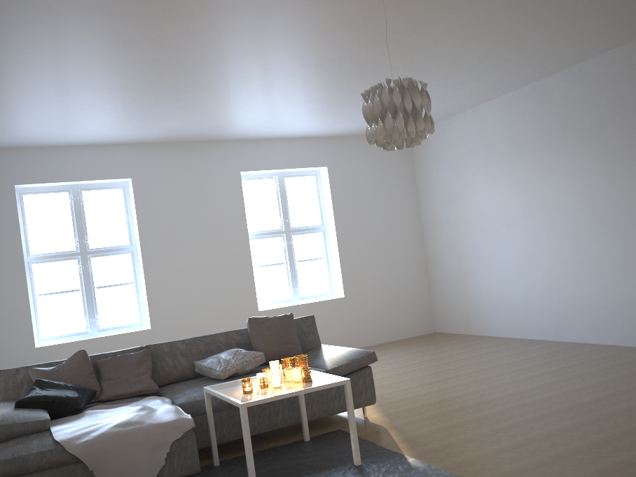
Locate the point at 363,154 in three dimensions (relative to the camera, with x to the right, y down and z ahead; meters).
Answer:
(0.60, -1.13, 8.39)

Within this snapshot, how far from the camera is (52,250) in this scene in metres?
6.78

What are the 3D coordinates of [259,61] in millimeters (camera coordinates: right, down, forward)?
(-453, -1363, 4838)

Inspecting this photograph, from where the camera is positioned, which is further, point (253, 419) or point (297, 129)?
point (297, 129)

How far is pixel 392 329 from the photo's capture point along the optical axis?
8.35 metres

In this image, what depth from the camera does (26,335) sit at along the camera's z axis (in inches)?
250

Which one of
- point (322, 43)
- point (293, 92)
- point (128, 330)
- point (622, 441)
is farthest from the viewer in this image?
point (128, 330)

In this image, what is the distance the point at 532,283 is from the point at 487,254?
750 mm

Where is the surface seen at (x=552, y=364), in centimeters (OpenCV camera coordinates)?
(211, 114, 562)

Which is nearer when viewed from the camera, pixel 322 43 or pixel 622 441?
pixel 622 441

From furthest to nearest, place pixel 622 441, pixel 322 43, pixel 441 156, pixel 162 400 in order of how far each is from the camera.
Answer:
pixel 441 156, pixel 322 43, pixel 162 400, pixel 622 441

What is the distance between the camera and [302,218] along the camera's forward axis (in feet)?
26.8

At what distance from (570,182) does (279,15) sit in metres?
3.82

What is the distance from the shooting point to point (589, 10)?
186 inches

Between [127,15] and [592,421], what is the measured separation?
3.74m

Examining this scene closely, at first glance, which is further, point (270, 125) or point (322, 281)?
point (322, 281)

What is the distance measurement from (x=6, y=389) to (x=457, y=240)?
5.63m

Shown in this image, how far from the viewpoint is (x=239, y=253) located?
7477mm

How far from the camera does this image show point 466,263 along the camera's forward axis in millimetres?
7959

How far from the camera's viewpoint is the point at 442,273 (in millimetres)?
8415

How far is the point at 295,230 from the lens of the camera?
806 cm

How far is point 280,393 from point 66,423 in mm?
1300

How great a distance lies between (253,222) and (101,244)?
186cm
